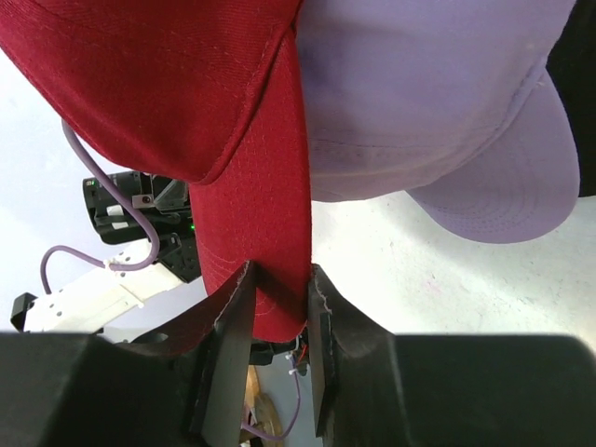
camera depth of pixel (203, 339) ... 7 centimetres
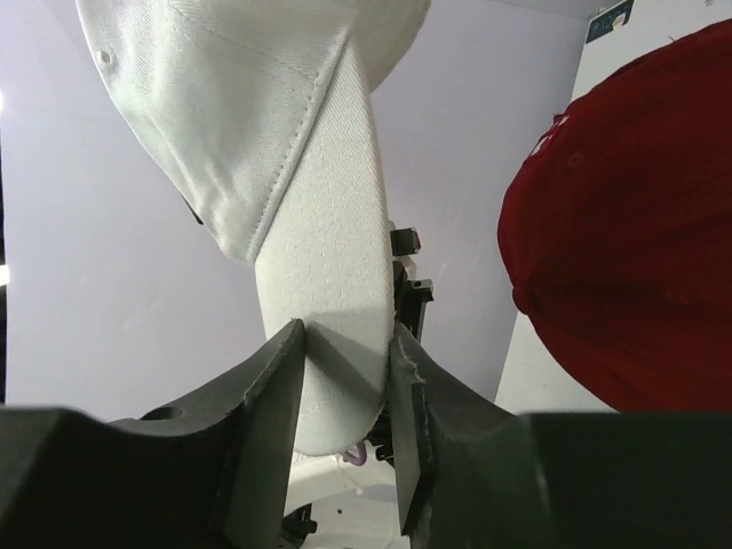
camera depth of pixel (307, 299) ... 14 centimetres
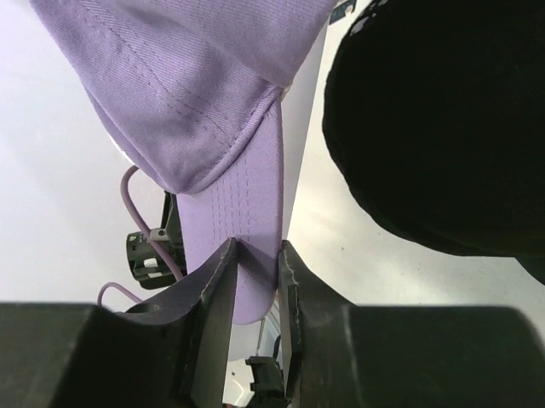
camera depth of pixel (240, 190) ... 14 centimetres
